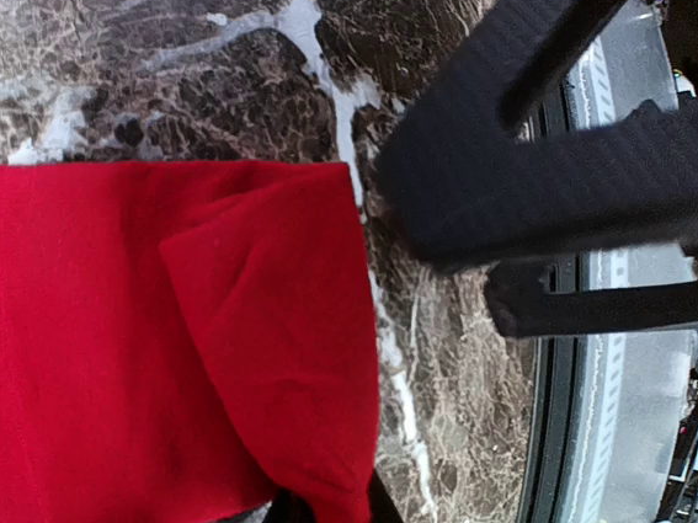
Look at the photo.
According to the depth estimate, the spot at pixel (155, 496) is 6.9 cm from the camera.
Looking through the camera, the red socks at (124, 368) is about 6.7 cm away.
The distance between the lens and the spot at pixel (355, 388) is 7.5 cm.
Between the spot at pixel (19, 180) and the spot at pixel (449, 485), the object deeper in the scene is the spot at pixel (449, 485).
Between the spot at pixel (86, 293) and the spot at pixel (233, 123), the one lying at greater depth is the spot at pixel (233, 123).
